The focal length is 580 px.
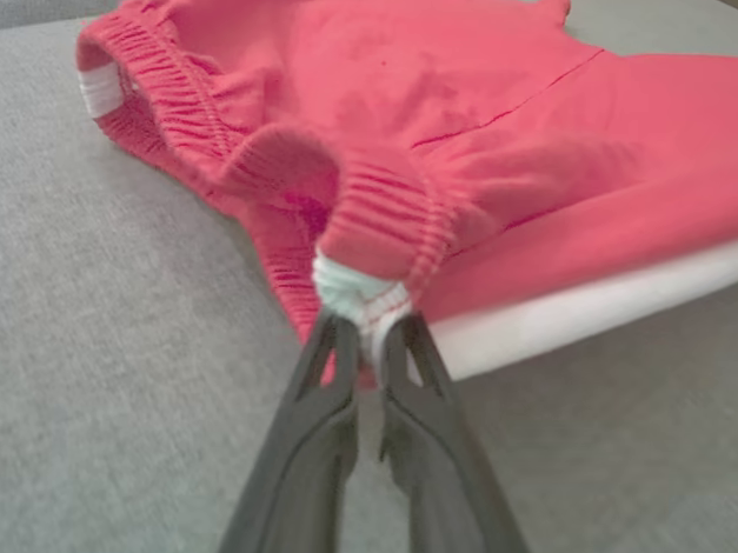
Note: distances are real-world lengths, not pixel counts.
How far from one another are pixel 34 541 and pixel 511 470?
11.6 centimetres

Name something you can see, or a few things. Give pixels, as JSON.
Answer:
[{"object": "elastic waistband", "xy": [380, 224]}]

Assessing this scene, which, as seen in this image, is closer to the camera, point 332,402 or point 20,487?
point 332,402

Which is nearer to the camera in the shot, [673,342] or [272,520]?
[272,520]

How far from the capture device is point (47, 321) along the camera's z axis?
6.21 inches

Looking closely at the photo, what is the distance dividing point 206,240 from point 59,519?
91mm

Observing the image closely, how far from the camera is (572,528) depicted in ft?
0.493

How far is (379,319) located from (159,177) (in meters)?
0.143

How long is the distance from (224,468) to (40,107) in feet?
0.561

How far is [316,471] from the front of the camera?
0.231ft

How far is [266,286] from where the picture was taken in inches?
7.03

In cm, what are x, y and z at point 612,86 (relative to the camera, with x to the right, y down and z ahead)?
(11.2, -8.8, 26.2)

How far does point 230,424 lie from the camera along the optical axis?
5.84 inches

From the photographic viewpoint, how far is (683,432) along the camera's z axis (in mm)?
176

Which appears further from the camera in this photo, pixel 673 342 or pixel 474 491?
pixel 673 342

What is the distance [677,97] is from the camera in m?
0.249

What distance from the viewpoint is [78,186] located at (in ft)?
0.640

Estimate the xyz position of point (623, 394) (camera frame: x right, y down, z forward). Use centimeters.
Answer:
(7.9, 3.7, 17.9)
